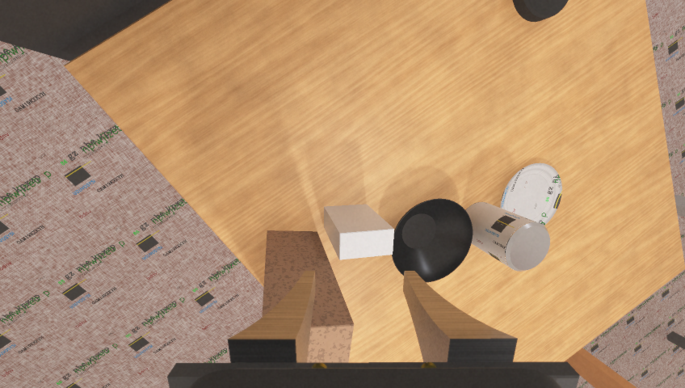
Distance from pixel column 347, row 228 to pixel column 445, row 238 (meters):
0.21
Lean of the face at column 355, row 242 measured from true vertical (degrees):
90
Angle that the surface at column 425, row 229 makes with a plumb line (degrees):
90
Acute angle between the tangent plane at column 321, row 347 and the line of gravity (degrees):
90
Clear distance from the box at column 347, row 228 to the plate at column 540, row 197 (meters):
0.24
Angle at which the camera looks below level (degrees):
70
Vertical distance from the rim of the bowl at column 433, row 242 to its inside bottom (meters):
0.04
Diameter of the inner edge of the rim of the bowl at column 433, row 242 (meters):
0.13
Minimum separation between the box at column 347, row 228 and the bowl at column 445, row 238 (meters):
0.03
